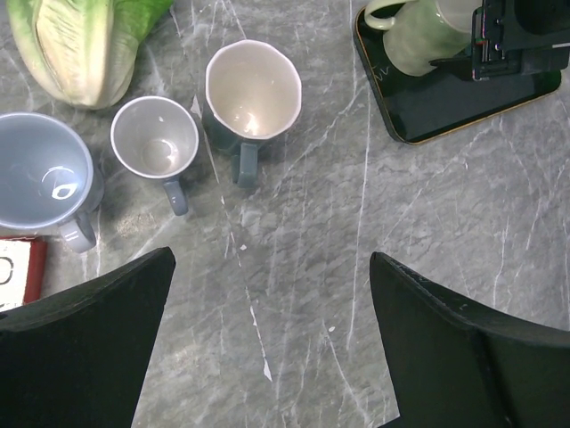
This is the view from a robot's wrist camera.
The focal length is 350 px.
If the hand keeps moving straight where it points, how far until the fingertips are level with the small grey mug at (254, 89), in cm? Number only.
23.6
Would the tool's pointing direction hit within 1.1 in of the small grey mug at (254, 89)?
Nope
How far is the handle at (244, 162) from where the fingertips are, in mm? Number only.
158
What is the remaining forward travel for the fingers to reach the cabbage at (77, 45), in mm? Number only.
207
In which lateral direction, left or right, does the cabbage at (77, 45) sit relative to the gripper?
left
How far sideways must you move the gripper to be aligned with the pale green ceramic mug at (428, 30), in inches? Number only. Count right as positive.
+6.5
